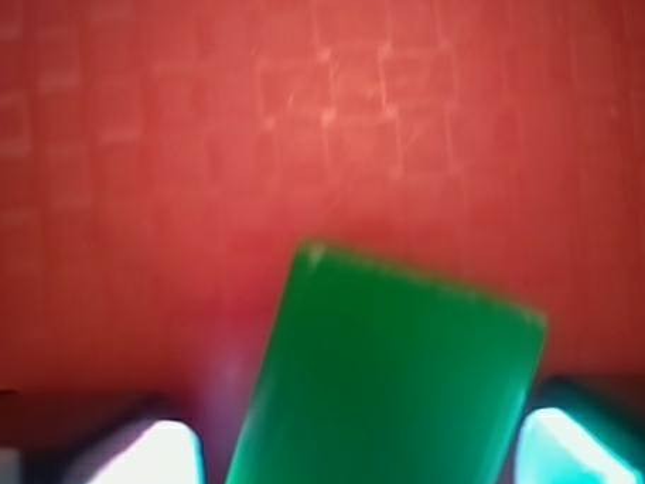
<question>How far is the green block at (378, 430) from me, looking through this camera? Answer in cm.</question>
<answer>Approximately 5.8 centimeters.</answer>
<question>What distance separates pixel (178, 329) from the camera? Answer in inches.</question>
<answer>Approximately 2.9 inches.</answer>
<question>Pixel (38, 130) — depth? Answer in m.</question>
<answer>Approximately 0.073 meters.</answer>
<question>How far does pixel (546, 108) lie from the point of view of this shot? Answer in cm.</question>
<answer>Approximately 7.0 centimeters.</answer>
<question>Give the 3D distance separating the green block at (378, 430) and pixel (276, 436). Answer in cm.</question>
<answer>Approximately 1.3 centimeters.</answer>
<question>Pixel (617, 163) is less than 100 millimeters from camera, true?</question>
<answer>Yep.</answer>
